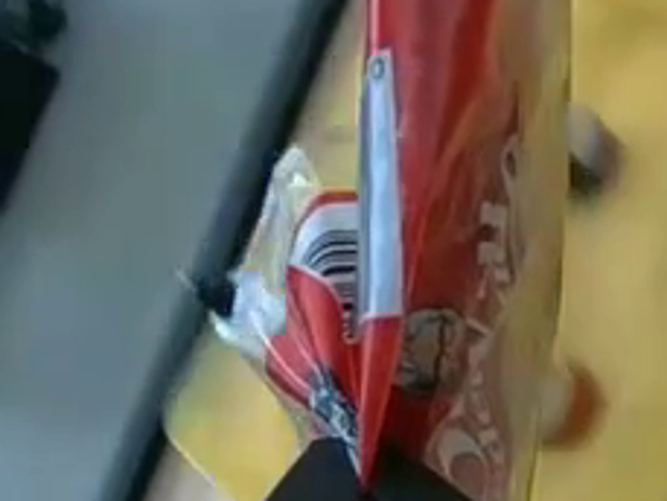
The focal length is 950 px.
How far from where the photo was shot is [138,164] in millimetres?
2322

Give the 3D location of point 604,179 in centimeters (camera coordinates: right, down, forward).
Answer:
(10.4, -2.7, 37.7)

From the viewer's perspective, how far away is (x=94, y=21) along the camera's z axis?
2762 millimetres

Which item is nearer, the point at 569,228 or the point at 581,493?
the point at 581,493

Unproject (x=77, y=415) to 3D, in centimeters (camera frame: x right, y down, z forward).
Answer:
(-59.0, 37.9, 211.6)

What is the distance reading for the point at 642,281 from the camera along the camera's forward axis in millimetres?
362

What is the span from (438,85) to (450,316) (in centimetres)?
2.5

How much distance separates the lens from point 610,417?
34.9cm

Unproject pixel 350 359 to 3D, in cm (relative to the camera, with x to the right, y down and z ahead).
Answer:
(0.2, 1.2, 10.5)

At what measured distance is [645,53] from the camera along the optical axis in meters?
0.390

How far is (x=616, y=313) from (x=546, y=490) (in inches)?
2.84

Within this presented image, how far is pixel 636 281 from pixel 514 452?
0.262m

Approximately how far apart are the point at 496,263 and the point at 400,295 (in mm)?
18

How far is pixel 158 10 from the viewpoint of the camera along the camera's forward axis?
8.304 ft

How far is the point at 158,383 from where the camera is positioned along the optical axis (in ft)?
6.426

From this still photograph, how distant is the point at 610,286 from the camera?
1.211ft

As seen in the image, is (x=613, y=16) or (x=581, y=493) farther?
(x=613, y=16)

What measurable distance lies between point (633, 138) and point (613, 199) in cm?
2.6

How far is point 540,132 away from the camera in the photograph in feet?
0.406

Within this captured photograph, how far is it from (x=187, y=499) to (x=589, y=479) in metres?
0.228
